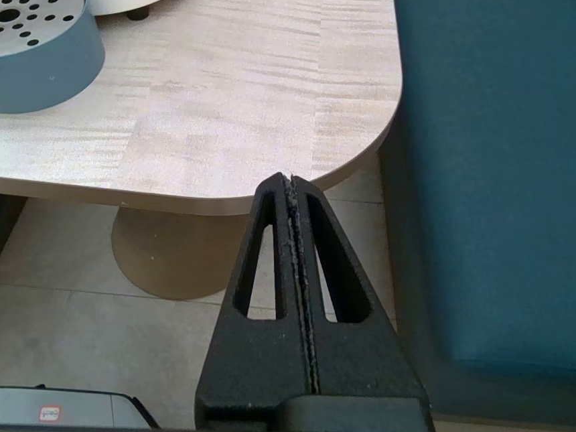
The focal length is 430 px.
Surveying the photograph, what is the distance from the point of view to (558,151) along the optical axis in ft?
2.271

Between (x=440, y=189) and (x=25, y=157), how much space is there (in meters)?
0.537

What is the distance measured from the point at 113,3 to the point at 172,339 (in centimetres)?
73.3

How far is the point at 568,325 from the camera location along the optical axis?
0.541m

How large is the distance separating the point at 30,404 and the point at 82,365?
216mm

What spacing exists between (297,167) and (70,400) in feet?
2.023

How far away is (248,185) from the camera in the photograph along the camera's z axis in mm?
283

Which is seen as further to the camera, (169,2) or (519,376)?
(519,376)

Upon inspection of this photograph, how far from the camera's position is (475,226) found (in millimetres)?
608

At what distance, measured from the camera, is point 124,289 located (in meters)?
0.976

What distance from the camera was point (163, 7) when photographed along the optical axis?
0.390 m

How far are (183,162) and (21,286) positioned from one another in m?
0.899

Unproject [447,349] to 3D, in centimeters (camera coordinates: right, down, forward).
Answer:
(19.7, 16.8, 56.4)

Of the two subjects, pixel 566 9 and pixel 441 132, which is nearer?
pixel 441 132

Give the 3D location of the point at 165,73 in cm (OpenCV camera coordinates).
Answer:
(-9.9, -11.5, 33.9)

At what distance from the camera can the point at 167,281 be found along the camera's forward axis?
3.296 ft

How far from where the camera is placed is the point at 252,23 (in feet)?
1.239

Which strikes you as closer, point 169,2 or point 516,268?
point 169,2

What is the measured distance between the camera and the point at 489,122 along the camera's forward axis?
711mm

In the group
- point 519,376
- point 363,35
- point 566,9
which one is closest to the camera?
point 363,35

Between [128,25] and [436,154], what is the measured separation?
47.9cm

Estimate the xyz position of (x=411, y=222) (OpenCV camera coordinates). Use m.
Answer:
(0.193, 0.010, 0.708)

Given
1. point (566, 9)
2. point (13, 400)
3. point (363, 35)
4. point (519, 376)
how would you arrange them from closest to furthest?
point (363, 35) → point (519, 376) → point (13, 400) → point (566, 9)
